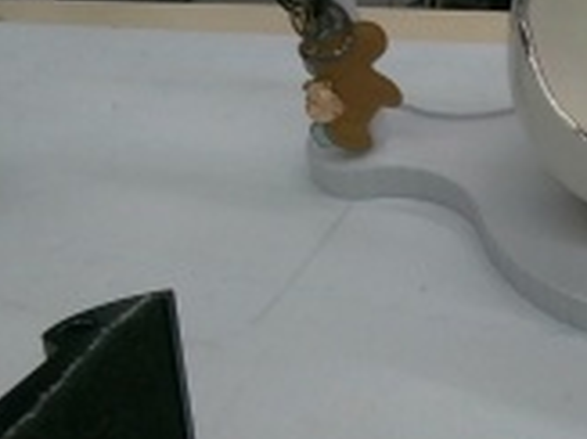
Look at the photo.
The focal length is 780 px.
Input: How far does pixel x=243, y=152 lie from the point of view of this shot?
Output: 40.8 cm
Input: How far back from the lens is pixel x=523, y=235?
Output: 27.7 cm
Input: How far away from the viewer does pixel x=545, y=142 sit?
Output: 24.3 cm
